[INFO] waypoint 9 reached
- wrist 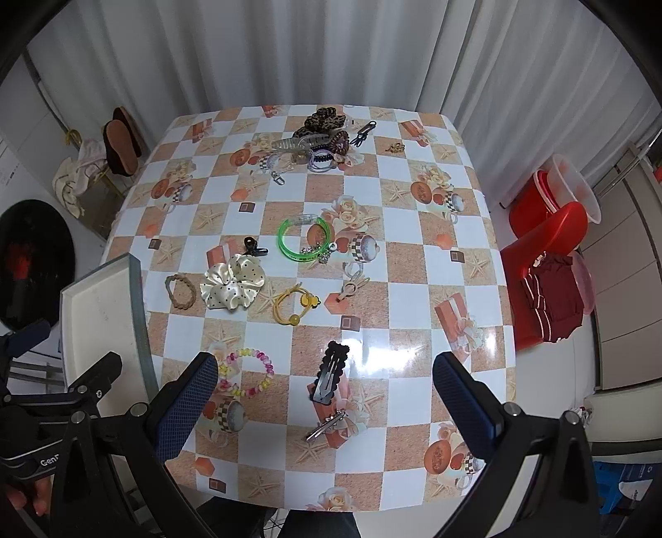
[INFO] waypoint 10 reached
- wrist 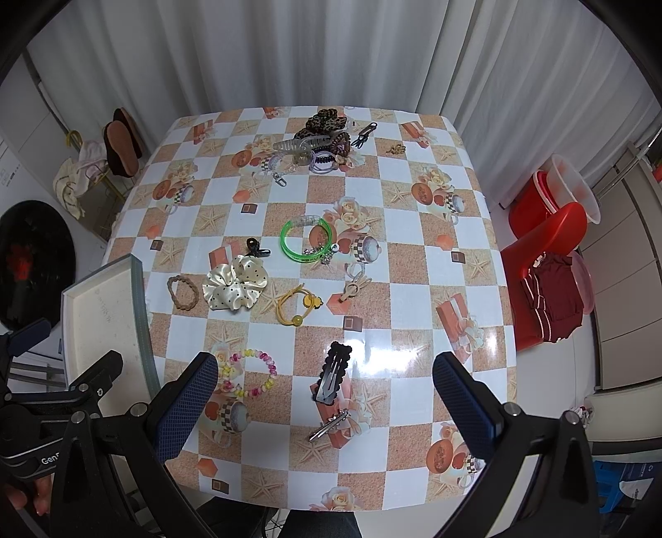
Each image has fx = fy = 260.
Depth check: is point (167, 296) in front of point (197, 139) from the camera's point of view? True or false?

True.

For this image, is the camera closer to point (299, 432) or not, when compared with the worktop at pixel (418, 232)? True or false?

True.

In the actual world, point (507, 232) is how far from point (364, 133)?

111.1 centimetres.

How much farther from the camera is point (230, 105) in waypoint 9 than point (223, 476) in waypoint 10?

37.3 centimetres.

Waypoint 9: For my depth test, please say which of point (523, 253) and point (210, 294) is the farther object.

Point (523, 253).

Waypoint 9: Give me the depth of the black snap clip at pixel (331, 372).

30.9 centimetres.

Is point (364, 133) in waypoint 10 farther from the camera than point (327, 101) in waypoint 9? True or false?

False.

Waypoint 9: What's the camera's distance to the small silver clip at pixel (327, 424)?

28.6 centimetres.

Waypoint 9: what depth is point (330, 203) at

40.3 centimetres.

